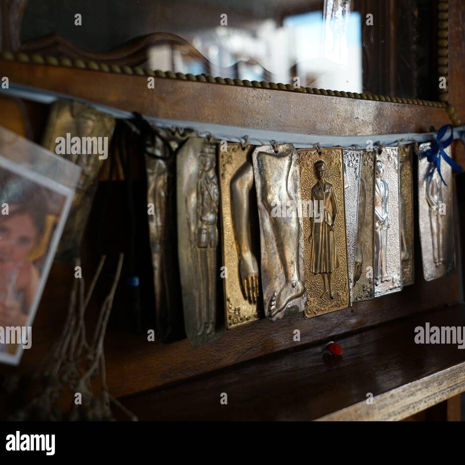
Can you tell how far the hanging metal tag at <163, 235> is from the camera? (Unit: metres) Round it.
around 0.54 metres

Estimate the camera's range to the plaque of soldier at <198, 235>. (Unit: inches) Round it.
around 22 inches

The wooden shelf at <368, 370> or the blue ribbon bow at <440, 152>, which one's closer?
the wooden shelf

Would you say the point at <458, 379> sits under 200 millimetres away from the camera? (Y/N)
N

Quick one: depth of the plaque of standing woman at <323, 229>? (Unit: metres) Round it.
around 0.63 metres

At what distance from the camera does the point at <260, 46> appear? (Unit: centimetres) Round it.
around 61 centimetres

